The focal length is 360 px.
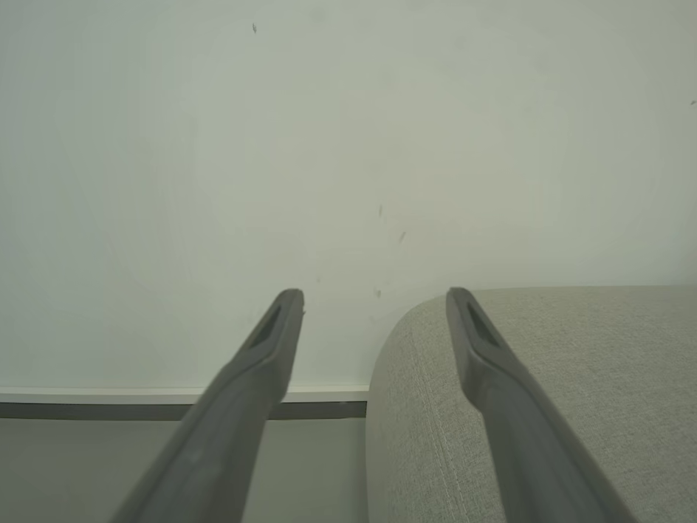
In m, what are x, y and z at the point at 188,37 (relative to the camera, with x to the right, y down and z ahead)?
(-0.174, -0.245, 0.422)

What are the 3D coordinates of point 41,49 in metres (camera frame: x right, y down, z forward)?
(-0.342, -0.236, 0.431)

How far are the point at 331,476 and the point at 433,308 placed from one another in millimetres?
333

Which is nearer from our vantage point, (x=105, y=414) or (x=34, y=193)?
(x=34, y=193)

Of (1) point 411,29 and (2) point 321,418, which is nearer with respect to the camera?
(1) point 411,29

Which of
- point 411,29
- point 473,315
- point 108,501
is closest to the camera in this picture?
point 473,315

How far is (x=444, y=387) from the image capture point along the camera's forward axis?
10.09 inches

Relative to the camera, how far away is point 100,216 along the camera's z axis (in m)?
0.501

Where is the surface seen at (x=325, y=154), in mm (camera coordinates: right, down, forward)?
(-27, -133, 463)

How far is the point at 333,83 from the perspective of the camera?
433 mm

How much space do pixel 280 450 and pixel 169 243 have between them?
353mm

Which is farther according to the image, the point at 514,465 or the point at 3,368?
the point at 3,368

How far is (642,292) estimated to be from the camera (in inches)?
13.92

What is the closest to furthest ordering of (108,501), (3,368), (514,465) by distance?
(514,465) < (108,501) < (3,368)

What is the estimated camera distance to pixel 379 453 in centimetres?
28.8

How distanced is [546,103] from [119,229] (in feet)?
1.870

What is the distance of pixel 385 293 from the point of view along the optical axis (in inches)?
20.91

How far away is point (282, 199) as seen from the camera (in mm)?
486

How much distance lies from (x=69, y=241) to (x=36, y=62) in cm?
21.4

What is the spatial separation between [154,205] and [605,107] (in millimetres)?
587

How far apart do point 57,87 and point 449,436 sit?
1.821ft

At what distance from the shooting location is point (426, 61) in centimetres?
42.0

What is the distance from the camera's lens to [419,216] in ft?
1.595
